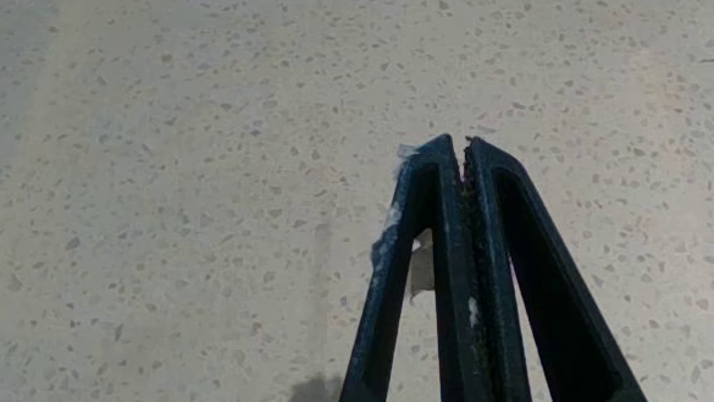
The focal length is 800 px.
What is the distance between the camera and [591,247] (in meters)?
0.264

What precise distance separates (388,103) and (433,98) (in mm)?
17

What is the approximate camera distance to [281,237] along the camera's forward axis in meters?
0.274

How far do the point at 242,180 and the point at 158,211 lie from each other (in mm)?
31

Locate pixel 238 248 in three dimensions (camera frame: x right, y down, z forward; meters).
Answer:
(-0.040, 0.016, 0.272)

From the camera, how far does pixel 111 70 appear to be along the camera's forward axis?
0.321m

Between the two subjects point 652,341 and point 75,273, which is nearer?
point 652,341

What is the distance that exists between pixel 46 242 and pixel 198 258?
5.4cm

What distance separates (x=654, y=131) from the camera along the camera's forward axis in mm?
291

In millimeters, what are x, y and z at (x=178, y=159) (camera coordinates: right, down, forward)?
(-65, -15, 294)

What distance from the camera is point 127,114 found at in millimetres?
307

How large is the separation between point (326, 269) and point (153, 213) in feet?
0.216

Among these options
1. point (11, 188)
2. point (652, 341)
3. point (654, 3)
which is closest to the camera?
point (652, 341)

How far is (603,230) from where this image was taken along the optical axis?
0.268 metres

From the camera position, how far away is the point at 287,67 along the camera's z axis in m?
0.317

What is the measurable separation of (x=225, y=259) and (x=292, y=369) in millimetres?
47

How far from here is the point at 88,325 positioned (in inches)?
10.20

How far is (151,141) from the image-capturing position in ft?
0.984

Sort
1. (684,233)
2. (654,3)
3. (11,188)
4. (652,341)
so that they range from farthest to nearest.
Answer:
(654,3) → (11,188) → (684,233) → (652,341)

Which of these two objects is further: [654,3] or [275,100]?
[654,3]

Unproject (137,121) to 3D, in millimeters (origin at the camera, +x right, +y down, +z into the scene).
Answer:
(-83, -30, 306)

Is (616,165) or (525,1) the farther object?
(525,1)

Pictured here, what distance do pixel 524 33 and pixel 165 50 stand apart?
14.5 centimetres
